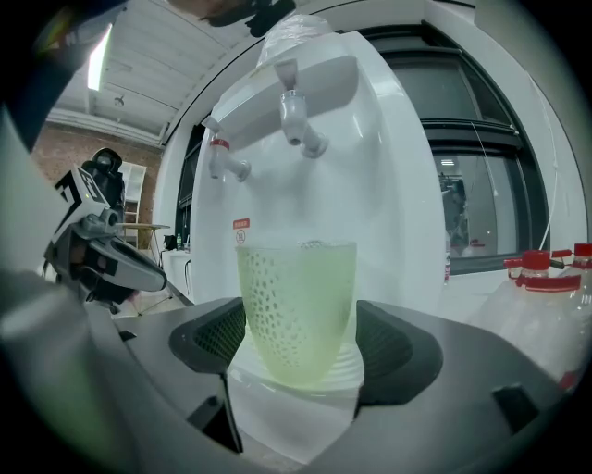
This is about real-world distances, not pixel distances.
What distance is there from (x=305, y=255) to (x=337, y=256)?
1.8 centimetres

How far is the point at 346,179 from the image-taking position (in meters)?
0.123

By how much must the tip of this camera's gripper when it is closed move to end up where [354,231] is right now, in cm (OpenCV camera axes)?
(5.8, -5.4, 1.3)

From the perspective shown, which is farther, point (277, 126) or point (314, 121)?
point (277, 126)

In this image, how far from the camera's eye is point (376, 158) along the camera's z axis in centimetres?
10.5

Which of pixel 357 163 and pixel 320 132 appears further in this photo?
pixel 320 132

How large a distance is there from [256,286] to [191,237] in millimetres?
211

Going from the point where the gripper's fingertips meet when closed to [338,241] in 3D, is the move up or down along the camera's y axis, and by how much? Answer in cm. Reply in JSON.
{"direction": "up", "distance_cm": 4.5}

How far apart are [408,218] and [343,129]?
108 millimetres

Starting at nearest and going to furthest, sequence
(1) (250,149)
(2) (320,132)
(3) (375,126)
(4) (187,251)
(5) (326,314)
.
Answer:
(5) (326,314)
(3) (375,126)
(2) (320,132)
(1) (250,149)
(4) (187,251)

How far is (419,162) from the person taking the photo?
82 mm

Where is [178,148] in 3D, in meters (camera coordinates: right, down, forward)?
(-1.947, -1.397, 1.700)

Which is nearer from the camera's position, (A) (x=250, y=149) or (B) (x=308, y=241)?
(B) (x=308, y=241)

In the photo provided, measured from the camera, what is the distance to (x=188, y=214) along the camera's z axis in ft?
5.895

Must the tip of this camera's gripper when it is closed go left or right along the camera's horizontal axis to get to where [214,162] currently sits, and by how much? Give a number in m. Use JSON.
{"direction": "left", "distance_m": 0.093}

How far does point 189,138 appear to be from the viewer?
180.3 cm

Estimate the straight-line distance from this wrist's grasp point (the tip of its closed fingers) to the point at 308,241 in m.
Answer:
0.061

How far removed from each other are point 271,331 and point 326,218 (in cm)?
10.4

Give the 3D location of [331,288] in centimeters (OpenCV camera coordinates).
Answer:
(1.9, 3.0, 7.1)

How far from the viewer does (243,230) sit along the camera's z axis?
0.193 meters

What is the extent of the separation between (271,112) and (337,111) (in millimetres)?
108

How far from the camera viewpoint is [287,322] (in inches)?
2.68

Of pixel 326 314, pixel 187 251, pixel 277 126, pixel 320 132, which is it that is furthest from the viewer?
pixel 187 251

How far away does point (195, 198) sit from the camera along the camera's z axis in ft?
0.684

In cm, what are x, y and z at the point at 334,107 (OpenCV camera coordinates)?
(4.4, -14.7, 12.9)

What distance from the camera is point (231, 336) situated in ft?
0.220

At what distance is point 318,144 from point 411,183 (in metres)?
0.096
